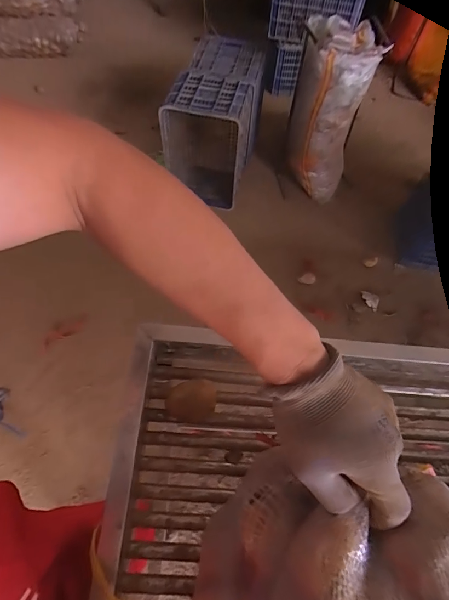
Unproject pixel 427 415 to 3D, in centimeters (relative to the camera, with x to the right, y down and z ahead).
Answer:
(30.6, 17.3, 52.7)

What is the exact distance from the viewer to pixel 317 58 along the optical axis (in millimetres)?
1422

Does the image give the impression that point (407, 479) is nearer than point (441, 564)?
No

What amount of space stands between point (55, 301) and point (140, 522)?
1.18m

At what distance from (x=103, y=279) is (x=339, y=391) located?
4.111 ft

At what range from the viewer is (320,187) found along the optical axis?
6.028 ft

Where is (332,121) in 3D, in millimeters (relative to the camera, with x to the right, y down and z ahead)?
(488, -809, 1590)

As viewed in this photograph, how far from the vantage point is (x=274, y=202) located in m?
1.89

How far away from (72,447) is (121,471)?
3.379 ft

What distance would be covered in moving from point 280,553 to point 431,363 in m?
0.37

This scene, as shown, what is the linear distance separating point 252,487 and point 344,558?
0.10 m

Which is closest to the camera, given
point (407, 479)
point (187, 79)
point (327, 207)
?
point (407, 479)

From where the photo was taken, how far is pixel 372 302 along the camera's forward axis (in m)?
1.58

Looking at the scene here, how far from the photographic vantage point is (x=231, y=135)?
5.596ft

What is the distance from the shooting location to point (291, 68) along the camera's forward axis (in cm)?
233.8

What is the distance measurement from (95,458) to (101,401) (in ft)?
0.65

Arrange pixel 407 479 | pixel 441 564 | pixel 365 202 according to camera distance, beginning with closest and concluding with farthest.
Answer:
pixel 441 564 → pixel 407 479 → pixel 365 202

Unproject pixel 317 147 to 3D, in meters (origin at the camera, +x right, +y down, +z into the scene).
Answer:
(0.451, -0.737, 1.694)

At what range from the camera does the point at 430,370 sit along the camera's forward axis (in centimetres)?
53.4

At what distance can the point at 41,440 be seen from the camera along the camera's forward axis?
126.8cm

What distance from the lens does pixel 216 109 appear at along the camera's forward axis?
147.8 centimetres

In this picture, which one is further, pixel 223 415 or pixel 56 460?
pixel 56 460

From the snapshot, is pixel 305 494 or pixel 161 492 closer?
pixel 305 494
